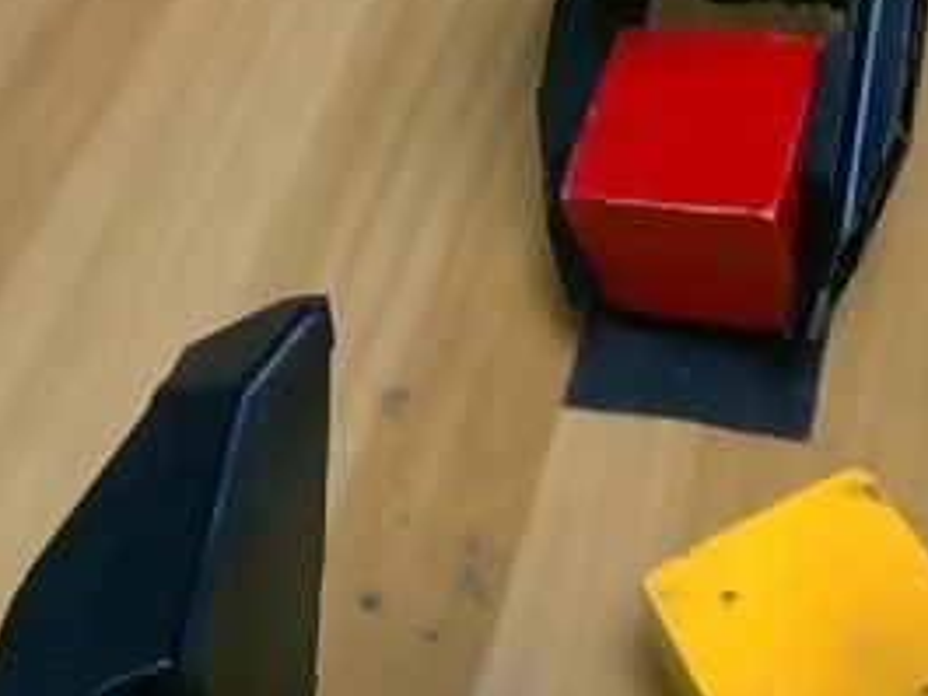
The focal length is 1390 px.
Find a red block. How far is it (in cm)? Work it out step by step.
Pixel: (677, 194)
Opposite edges: (670, 315), (699, 30)
Apparent size = sqrt((699 - 670)^2 + (315 - 30)^2) = 286 px
True size ≈ 5.6 cm
Depth = focal length * true size / apparent size = 1390 * 5.6 / 286 = 27.2 cm
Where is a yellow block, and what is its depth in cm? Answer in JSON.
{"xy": [817, 631], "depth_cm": 20.7}
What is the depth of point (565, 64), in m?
0.281
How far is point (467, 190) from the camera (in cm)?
32.3
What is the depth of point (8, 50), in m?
0.374
